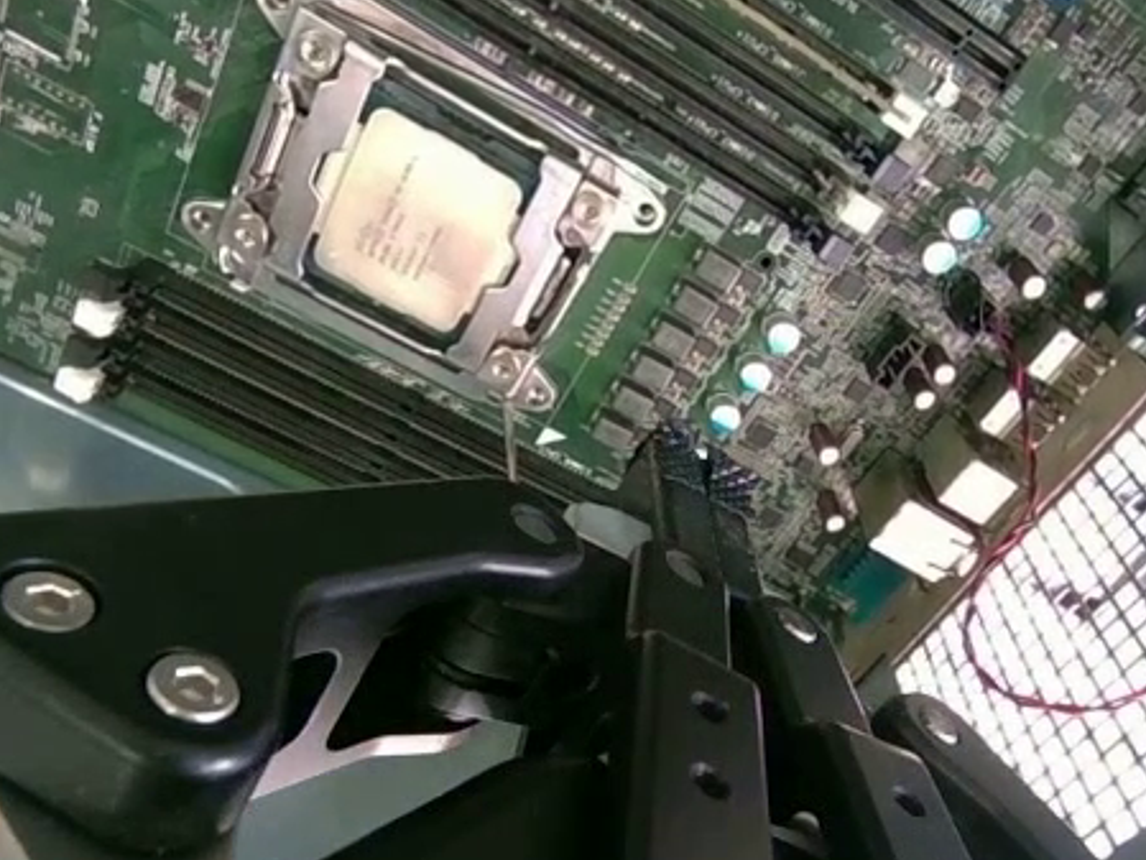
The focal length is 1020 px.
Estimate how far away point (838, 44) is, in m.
0.221
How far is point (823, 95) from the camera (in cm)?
22.6
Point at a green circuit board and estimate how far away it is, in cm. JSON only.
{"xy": [90, 93], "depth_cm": 23.2}
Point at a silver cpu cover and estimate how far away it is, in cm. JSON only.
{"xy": [376, 220], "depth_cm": 24.0}
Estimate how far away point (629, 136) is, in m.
0.233
